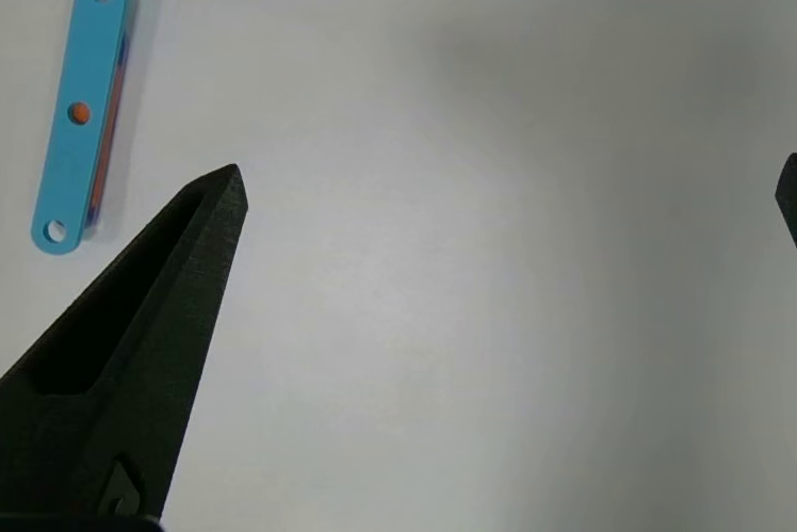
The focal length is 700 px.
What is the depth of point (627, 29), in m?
0.28
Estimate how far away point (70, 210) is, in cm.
28.4
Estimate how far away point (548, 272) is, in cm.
29.7
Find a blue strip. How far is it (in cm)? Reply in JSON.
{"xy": [96, 14], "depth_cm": 27.4}
